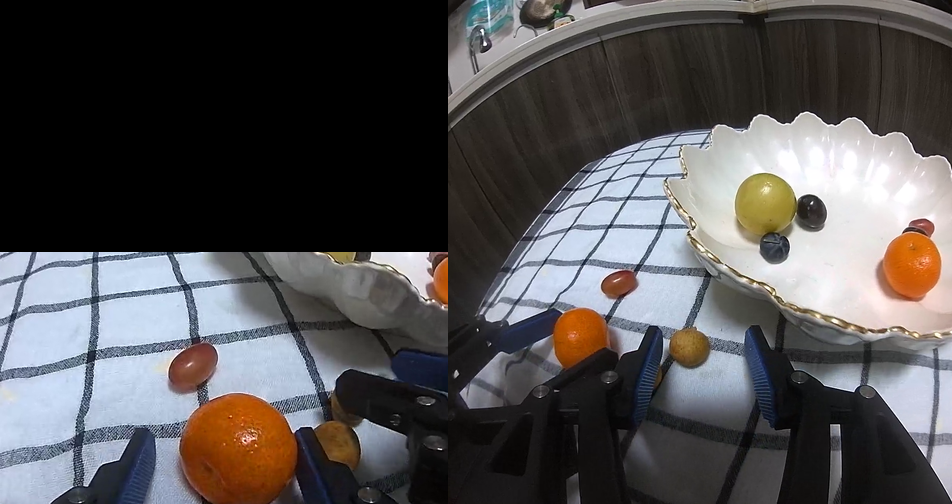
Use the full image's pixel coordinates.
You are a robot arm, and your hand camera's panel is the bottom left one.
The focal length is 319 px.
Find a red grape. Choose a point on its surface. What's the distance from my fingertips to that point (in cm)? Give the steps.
Where the fingertips would meet: pixel (222, 436), depth ≈ 13.1 cm
Red grape: pixel (192, 367), depth ≈ 15.4 cm
Forward = object depth - fingertip depth = 15.4 - 13.1 = 2.3 cm
Right of the fingertips ≈ -1.5 cm
Down from the fingertips ≈ -2.8 cm
Straight-line distance = √(forward² + right² + down²) = √(2.3² + (-1.5)² + (-2.8)²) = 3.9 cm
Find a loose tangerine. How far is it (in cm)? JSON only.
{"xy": [238, 451], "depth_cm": 9.7}
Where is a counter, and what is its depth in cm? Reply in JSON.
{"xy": [46, 312], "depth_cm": 18.6}
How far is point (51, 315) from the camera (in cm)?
18.6
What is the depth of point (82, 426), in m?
0.137
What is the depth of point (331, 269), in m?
0.145
